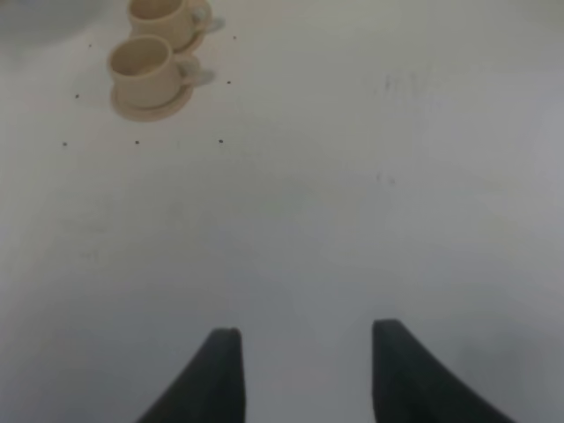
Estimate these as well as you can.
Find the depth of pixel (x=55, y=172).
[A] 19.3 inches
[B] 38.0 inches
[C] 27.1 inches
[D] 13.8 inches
D
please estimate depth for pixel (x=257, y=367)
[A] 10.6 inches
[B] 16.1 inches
A
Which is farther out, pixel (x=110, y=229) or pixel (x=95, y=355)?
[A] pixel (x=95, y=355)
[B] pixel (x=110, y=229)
B
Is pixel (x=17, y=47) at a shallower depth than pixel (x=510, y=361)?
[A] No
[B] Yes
A
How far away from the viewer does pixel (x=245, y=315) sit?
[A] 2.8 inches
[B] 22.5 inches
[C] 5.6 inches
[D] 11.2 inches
D
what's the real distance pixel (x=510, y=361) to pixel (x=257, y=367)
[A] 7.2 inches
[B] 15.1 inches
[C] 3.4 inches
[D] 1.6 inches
A
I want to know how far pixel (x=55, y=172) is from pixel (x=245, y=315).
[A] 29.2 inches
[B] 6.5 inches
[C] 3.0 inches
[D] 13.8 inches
B
